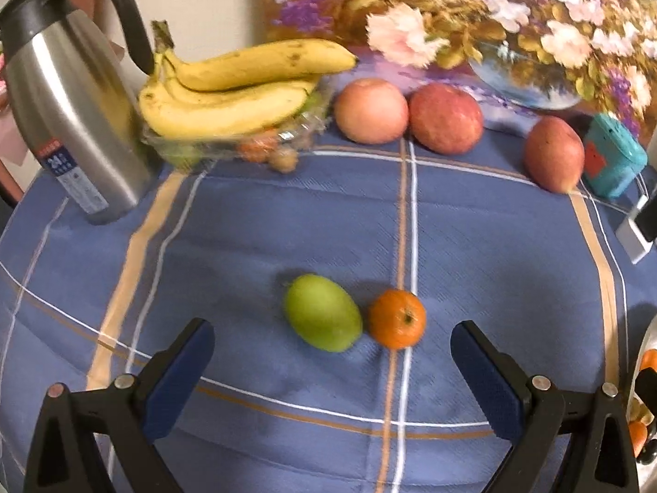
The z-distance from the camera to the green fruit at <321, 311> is 15.7 centimetres.
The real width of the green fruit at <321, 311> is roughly 5.1 centimetres.
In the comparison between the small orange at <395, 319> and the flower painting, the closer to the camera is the small orange.
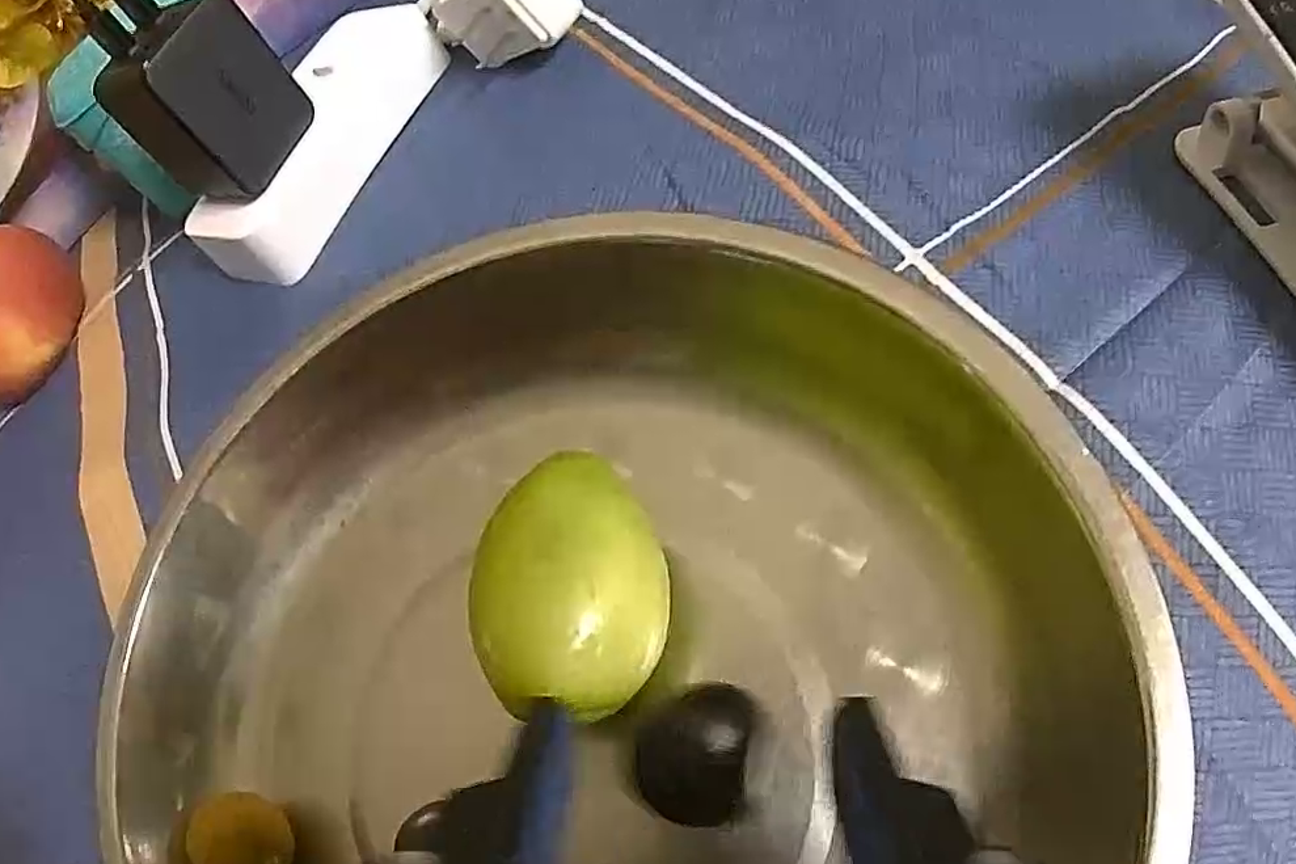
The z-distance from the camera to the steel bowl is 16.8 centimetres.
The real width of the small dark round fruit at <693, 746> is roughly 2.1 centimetres.
